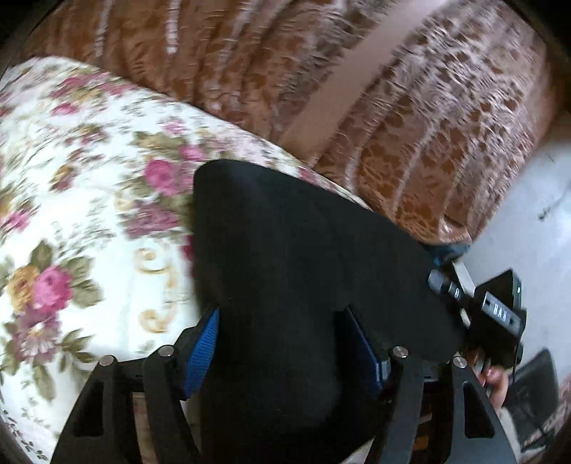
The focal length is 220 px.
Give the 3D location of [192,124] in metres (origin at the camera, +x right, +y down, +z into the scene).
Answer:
(-0.166, -0.228, 0.330)

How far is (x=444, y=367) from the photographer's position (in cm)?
6.1

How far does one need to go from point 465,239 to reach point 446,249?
0.495ft

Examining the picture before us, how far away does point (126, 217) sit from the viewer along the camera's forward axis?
6.31 inches

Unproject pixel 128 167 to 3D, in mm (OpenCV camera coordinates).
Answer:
(-172, -89, 186)

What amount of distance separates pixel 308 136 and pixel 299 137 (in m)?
0.03

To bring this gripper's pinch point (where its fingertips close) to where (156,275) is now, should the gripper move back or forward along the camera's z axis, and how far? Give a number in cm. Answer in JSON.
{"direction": "forward", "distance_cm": 2.5}

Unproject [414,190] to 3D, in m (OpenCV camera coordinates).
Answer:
(0.456, -0.201, 0.649)

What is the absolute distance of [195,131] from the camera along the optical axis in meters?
0.32

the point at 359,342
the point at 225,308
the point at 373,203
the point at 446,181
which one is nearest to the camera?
the point at 359,342

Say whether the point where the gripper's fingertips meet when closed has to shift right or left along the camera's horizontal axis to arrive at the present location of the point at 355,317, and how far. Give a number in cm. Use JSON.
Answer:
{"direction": "right", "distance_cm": 3.6}

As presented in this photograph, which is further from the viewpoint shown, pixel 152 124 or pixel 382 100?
pixel 382 100

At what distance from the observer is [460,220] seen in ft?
2.31

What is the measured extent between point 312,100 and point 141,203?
44.3 centimetres

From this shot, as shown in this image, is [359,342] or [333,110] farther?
[333,110]

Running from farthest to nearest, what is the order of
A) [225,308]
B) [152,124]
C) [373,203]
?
1. [373,203]
2. [152,124]
3. [225,308]

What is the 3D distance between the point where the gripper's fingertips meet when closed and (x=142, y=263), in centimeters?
11.8

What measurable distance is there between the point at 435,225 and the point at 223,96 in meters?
0.78

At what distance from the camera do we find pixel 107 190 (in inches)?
6.14

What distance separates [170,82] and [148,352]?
0.55m

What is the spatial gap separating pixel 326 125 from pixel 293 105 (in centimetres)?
10.5

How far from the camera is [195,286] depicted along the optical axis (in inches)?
6.68

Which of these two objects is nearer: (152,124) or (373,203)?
(152,124)

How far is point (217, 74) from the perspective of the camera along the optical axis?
1.213ft

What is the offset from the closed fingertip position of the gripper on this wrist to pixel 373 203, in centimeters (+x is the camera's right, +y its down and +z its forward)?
(34.2, -20.6, 64.4)

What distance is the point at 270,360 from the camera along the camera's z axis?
9.3 centimetres

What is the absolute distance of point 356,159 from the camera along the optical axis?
69.9cm
